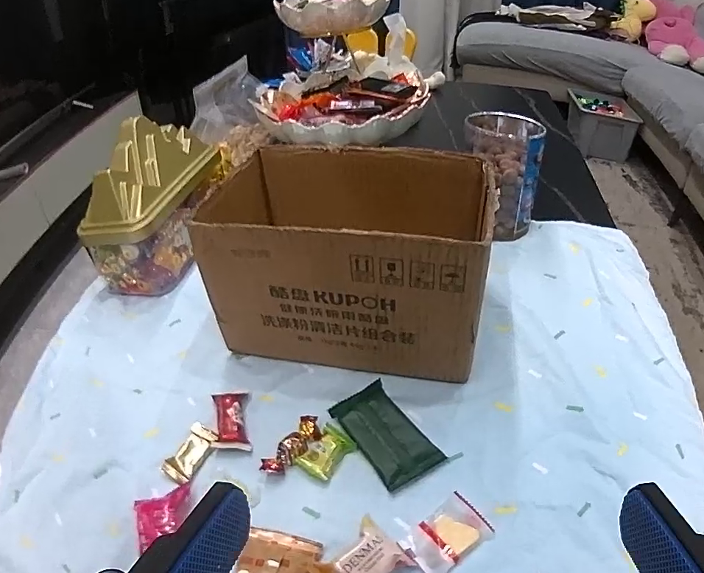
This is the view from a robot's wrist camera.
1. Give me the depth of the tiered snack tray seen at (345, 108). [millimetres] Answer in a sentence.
From where the picture was taken, the tiered snack tray seen at (345, 108) is about 631 mm away.
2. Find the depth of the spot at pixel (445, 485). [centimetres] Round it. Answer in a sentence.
The z-distance from the camera to the spot at pixel (445, 485) is 31 cm.
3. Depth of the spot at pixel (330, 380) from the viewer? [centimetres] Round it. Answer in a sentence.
The distance between the lens and the spot at pixel (330, 380) is 40 cm.
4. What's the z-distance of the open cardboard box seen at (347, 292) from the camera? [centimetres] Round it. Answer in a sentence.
From the lens, the open cardboard box seen at (347, 292) is about 34 cm away.
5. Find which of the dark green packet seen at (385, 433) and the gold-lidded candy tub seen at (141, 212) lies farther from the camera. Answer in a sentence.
Between the dark green packet seen at (385, 433) and the gold-lidded candy tub seen at (141, 212), the greater distance from the camera belongs to the gold-lidded candy tub.
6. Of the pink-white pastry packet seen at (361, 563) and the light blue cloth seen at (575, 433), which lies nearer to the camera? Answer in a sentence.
Between the pink-white pastry packet seen at (361, 563) and the light blue cloth seen at (575, 433), the one closer to the camera is the pink-white pastry packet.
